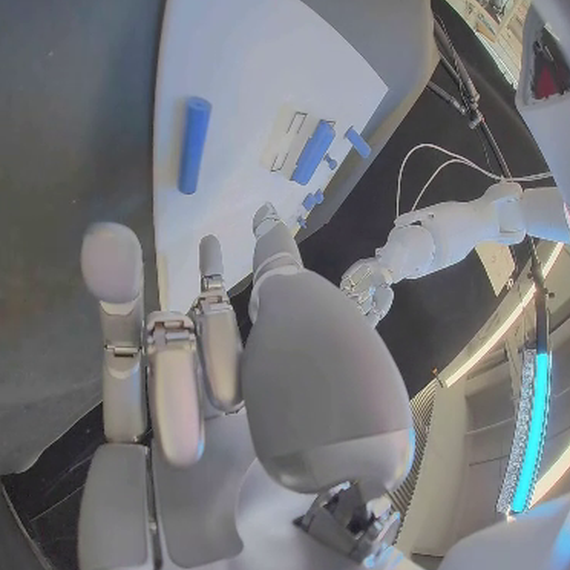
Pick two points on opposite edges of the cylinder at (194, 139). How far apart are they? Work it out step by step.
True size ≈ 4.9 cm
Edges: (190, 194), (198, 96)
Apparent size = sqrt((198 - 190)^2 + (194 - 96)^2) = 98 px
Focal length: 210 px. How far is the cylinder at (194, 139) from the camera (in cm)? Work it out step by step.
Distance = focal length * true size / apparent size = 210 * 4.9 / 98 = 10.5 cm
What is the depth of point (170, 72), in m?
0.073
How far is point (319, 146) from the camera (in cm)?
18.3
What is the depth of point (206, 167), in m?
0.141
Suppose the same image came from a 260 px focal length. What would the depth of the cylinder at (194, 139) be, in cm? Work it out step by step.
Distance = focal length * true size / apparent size = 260 * 4.9 / 98 = 13.0 cm
